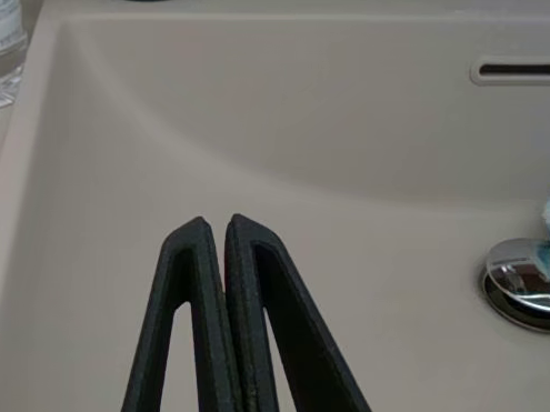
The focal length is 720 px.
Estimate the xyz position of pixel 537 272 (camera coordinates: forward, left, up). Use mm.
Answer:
(443, -149, -40)

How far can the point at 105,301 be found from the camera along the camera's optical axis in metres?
0.33

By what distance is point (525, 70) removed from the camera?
18.94 inches

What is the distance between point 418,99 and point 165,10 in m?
0.17

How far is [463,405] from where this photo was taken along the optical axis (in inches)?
14.71

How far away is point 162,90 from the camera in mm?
447

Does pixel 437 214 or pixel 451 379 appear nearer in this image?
pixel 451 379

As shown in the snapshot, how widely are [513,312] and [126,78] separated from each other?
0.26 m

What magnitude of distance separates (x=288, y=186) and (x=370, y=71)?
0.09 metres

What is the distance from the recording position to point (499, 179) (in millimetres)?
502

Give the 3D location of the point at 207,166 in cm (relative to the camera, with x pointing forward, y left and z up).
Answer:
(46.6, 4.5, 2.5)

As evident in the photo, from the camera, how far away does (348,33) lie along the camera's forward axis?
17.95 inches

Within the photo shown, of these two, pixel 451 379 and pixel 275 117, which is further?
pixel 275 117

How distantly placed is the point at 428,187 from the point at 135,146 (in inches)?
7.66

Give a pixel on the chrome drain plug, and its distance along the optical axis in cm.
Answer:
(513, 270), 44.2 cm

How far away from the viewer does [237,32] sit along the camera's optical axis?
0.44 metres

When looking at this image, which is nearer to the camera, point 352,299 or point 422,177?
point 352,299

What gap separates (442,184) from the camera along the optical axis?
0.50 m
